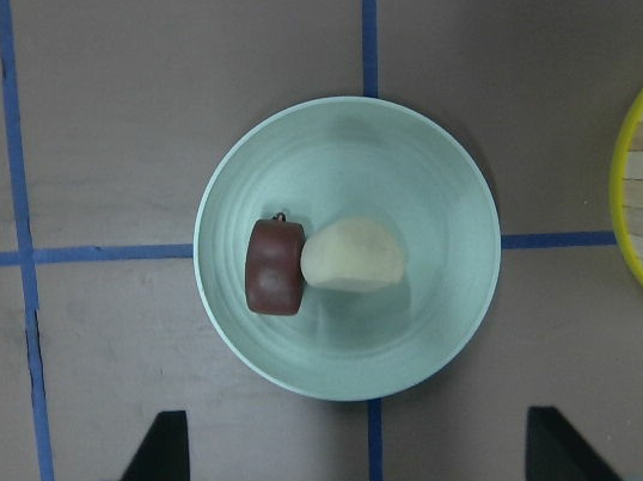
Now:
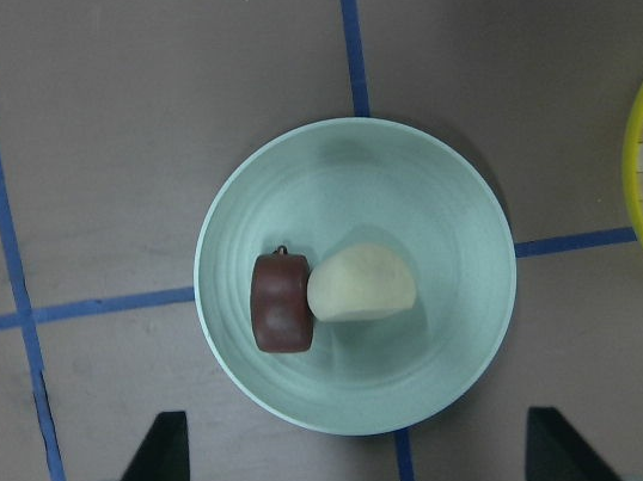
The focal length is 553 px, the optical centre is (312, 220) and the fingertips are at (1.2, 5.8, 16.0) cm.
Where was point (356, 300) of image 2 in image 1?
[347, 269]
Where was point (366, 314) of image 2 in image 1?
[354, 284]
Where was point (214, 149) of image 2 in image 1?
[226, 114]
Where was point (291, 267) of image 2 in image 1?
[287, 234]
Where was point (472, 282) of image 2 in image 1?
[458, 266]
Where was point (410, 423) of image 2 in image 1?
[385, 394]
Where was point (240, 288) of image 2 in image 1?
[237, 250]
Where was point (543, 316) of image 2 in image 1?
[520, 307]
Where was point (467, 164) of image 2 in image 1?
[465, 153]
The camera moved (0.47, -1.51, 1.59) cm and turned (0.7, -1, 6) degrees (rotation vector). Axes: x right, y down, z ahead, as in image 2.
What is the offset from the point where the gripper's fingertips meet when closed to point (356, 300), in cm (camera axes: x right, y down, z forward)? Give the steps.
In image 1: (347, 269)
Lens distortion: small
With the camera's turn undone = (347, 269) rotated by (-0.7, 1, -6) degrees = (362, 271)
Disparity in y = 271 - 300 = -29 px
Pixels from centre = 271 - 220 = 51 px
Depth = (focal length * move down - pixels from centre * move ahead) / disparity = (553 * (-1.51) - 51 * 1.59) / (-29) = (-835.03 - 81.09) / (-29) = -916.12 / (-29) = 31.6 cm
Right of the camera = (x - centre x) * depth / focal length = (356 - 312) * 31.6 / 553 = 2.5 cm
Down from the camera = (y - centre y) * depth / focal length = (300 - 220) * 31.6 / 553 = 4.6 cm
From the fingertips = (right, down, depth) - fingertips = (2.5, 4.6, 31.6) - (1.2, 5.8, 16.0) = (1.3, -1.2, 15.6) cm
Would the fingertips close on that exact spot? no
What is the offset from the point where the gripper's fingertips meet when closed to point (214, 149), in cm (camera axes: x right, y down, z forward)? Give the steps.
In image 1: (226, 114)
Lens distortion: small
With the camera's turn undone = (226, 114) rotated by (-0.7, 1, -6) degrees = (226, 130)
Disparity in y = 130 - 149 = -19 px
Pixels from centre = 130 - 220 = -90 px
Depth = (focal length * move down - pixels from centre * move ahead) / disparity = (553 * (-1.51) - (-90) * 1.59) / (-19) = (-835.03 - (-143.1)) / (-19) = -691.93 / (-19) = 36.4 cm
Right of the camera = (x - centre x) * depth / focal length = (214 - 312) * 36.4 / 553 = -6.5 cm
Down from the camera = (y - centre y) * depth / focal length = (149 - 220) * 36.4 / 553 = -4.7 cm
From the fingertips = (right, down, depth) - fingertips = (-6.5, -4.7, 36.4) - (1.2, 5.8, 16.0) = (-7.7, -10.5, 20.4) cm
Would the fingertips close on that exact spot? no
